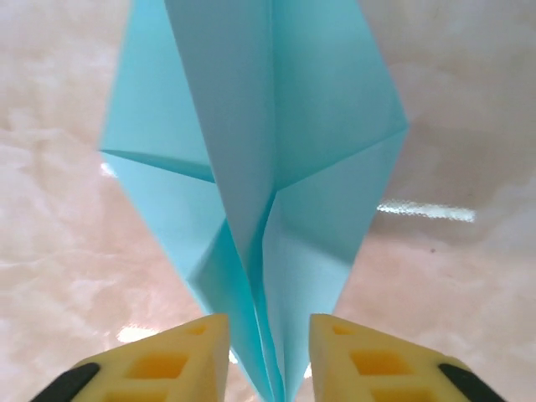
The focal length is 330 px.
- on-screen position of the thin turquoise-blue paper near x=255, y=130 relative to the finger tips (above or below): above
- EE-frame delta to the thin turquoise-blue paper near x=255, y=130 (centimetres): 0.5 left / 4.7 up / 4.3 forward
